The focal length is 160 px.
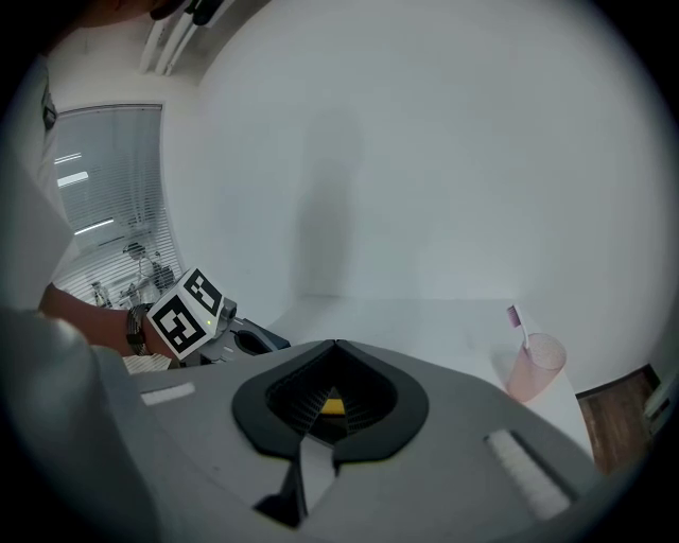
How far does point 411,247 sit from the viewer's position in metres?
0.439

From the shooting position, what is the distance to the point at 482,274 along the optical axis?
0.367 metres

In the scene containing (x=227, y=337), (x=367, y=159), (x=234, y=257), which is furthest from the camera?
(x=234, y=257)

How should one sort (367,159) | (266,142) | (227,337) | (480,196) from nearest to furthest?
(227,337), (480,196), (367,159), (266,142)

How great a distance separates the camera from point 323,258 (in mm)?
576

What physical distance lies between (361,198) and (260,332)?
42.0 centimetres

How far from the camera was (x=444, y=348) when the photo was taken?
298mm

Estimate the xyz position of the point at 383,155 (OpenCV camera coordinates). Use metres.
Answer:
(0.115, -0.304, 0.371)

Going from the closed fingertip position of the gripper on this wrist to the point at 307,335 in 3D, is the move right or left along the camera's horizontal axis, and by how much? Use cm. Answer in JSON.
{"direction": "left", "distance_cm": 9.1}

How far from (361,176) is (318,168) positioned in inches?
5.67

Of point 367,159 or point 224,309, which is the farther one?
point 367,159

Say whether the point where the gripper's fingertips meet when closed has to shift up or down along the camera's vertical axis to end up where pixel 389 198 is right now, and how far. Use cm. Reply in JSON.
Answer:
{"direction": "up", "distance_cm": 24.5}

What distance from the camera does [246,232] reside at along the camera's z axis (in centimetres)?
67.0

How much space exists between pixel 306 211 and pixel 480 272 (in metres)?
0.576

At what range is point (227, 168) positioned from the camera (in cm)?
59.1

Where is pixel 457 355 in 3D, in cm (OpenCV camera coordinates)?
(24.7, 18.4, 26.8)

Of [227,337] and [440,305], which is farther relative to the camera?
[440,305]

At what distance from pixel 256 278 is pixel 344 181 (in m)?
0.609

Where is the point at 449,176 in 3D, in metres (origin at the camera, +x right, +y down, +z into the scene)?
(0.272, -0.230, 0.324)

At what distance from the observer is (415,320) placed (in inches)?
16.06

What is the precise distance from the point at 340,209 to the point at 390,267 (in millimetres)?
243

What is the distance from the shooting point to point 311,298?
2.145 feet

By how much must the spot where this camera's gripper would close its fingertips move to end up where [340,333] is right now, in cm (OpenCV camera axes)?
(0.6, 12.9, 32.2)

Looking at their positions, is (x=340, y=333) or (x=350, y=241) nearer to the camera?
(x=340, y=333)

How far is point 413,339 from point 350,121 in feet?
2.003

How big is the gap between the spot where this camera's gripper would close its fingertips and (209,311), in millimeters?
156

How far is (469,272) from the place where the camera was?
0.383m
